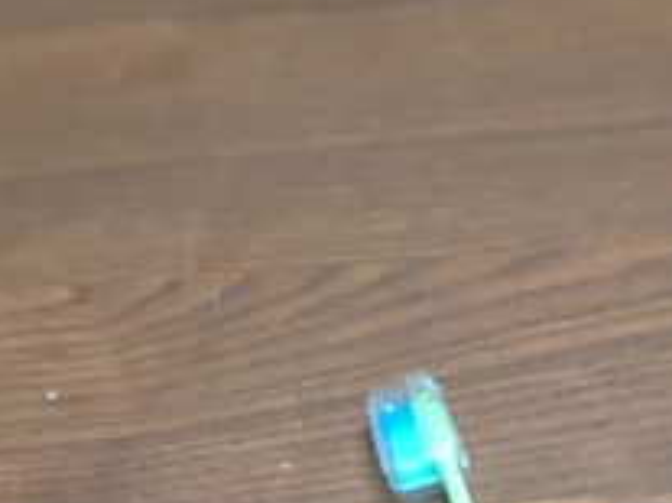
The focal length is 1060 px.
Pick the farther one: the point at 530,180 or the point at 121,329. The point at 530,180 is the more distant one.
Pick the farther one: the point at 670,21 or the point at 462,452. The point at 670,21 is the more distant one.
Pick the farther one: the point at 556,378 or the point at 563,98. The point at 563,98 is the more distant one.
